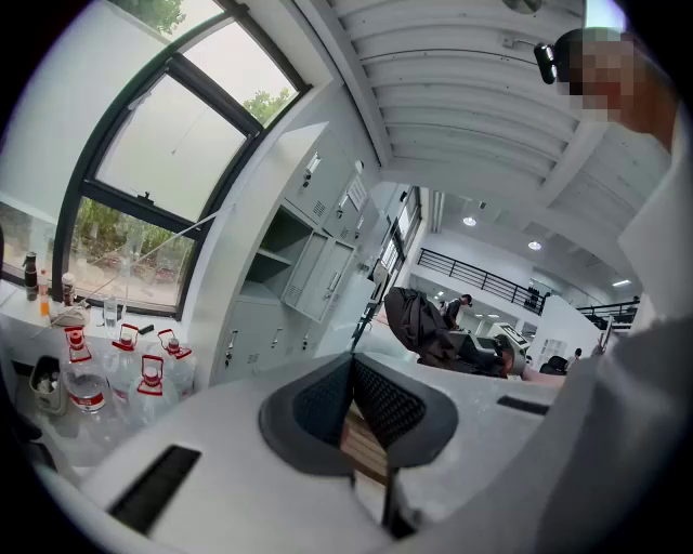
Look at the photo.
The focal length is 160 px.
So how far away from us is point 442,211 in this picture in centimeters?
559.6
Find out if point 291,346 is farther than 140 cm from the camera
Yes or no?
No
What's the depth to point 352,330 in centimeters?
175.9
Give me the depth of point 315,325. [centimeters]
118.6
Now determine: point 387,367 or point 264,154, which is farther from the camera?
point 264,154
